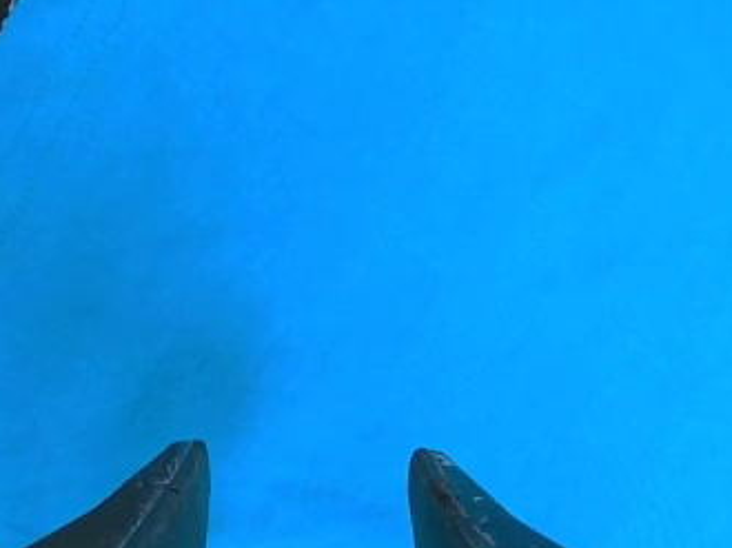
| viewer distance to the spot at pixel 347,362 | 22.9 centimeters |
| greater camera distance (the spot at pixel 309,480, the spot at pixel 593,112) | the spot at pixel 593,112 |
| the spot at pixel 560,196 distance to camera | 25.8 centimeters |
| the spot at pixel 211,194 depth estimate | 21.4 centimeters |
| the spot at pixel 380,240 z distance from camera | 23.3 centimeters |
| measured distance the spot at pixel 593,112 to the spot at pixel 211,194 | 11.9 centimeters |
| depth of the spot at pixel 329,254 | 22.7 centimeters |
